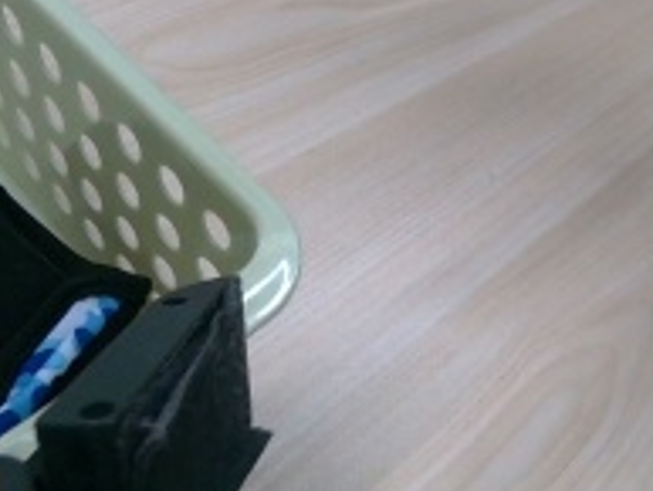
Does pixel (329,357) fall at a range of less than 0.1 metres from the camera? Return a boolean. False
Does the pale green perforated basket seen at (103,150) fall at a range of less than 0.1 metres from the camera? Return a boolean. False
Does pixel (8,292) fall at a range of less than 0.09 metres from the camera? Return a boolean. False
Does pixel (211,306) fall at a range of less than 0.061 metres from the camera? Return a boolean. False
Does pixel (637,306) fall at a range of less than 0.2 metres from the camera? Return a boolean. False
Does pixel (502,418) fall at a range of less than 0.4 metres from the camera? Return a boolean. True
